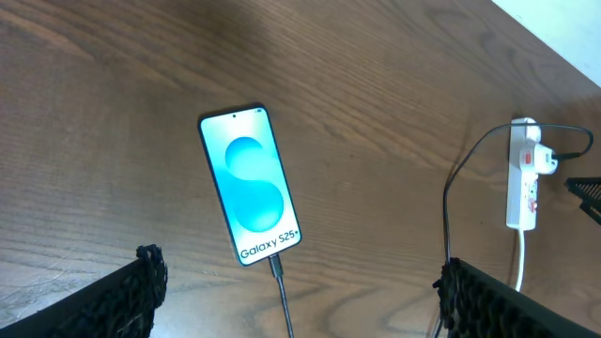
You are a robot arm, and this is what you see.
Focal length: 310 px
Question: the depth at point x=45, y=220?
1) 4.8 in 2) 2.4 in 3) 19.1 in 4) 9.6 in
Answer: 4) 9.6 in

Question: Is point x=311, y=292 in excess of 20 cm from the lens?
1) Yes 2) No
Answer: 1) Yes

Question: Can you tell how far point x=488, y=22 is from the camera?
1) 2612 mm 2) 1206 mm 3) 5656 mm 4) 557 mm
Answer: 4) 557 mm

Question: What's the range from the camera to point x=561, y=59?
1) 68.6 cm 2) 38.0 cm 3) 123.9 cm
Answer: 1) 68.6 cm

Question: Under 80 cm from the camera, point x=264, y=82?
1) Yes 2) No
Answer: 1) Yes

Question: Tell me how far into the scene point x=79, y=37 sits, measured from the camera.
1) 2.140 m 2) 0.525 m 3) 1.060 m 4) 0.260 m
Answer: 4) 0.260 m

